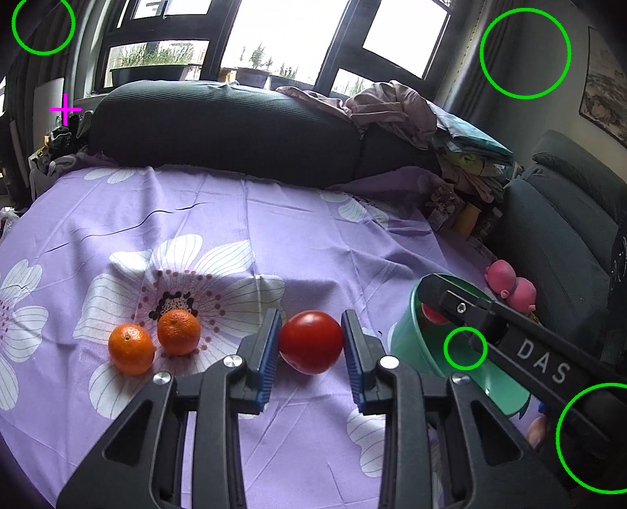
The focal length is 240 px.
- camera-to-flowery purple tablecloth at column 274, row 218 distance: 40.0 cm.
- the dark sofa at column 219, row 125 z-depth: 45.9 cm.
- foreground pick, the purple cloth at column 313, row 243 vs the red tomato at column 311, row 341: The red tomato.
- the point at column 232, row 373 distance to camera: 7.2 cm.
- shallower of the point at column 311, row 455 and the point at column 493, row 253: The point at column 311, row 455.
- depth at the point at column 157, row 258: 22.6 cm.
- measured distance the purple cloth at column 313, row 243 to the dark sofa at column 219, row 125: 36.0 cm.
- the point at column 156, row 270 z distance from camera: 21.3 cm.
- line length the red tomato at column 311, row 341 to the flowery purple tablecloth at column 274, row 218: 32.1 cm.
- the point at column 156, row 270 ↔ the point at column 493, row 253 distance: 87.5 cm.
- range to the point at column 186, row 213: 33.9 cm.
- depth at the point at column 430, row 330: 29.6 cm.
